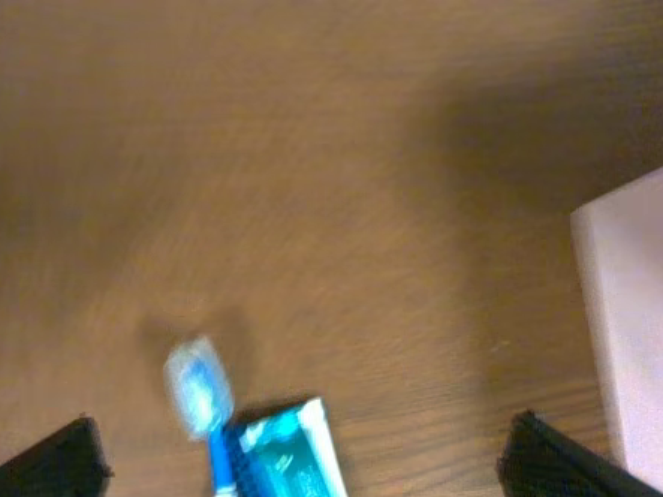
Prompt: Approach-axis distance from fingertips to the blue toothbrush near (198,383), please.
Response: 8.1 cm

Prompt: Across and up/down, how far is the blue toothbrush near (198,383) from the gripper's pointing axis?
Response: left: 4.2 cm / down: 5.2 cm

